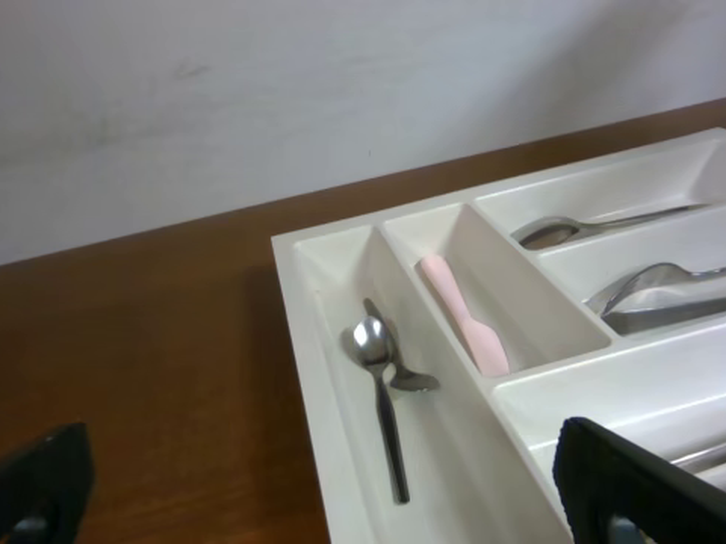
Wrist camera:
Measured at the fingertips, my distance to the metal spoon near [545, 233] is 39.9 cm.
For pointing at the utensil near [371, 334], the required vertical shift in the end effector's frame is down.
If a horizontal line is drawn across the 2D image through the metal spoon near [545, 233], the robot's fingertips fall below it.
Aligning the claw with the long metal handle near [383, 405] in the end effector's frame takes 3.7 cm to the right and 14.4 cm down.
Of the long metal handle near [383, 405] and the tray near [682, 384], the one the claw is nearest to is the long metal handle.
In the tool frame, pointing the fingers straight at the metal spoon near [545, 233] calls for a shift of 19.5 cm to the right and 8.8 cm down.
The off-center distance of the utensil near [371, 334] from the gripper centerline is 3.2 cm to the right.
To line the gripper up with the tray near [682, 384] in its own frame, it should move 20.2 cm to the right and 10.5 cm down.
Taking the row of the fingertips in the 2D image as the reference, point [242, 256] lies above it.
